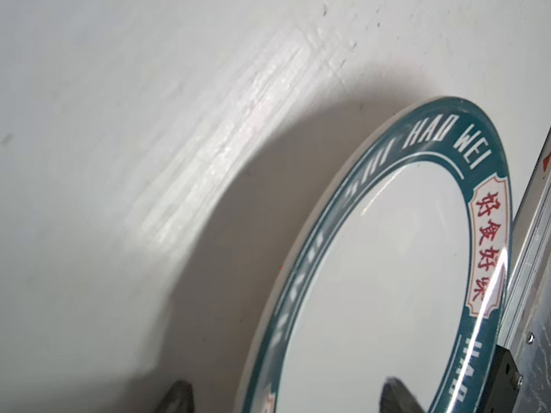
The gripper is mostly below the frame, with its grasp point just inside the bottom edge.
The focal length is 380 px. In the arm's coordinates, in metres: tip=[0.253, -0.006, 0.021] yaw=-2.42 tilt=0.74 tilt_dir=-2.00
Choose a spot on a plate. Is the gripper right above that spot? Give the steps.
Plate: pixel (387, 295)
Spot straight below the gripper: (267, 386)
Offset right in the image ≈ 0.065 m
Offset up in the image ≈ -0.001 m
Image right, in the arm's axes = (cos(yaw), sin(yaw)) = (cos(-2.42), sin(-2.42)) = (-0.751, -0.661)
Image up, in the arm's axes = (-sin(yaw), cos(yaw)) = (0.661, -0.751)
Move = offset right * image right + offset up * image up = 0.065 * (-0.751, -0.661) + (-0.001) * (0.661, -0.751) = (-0.049, -0.042) m
Target = tip + move = (0.253, -0.006) + (-0.049, -0.042) = (0.204, -0.048) m
Distance to move = sqrt((-0.049)^2 + (-0.042)^2) = 0.065 m
Lined up (within 0.02 m)? 0.065 >= 0.02, so no
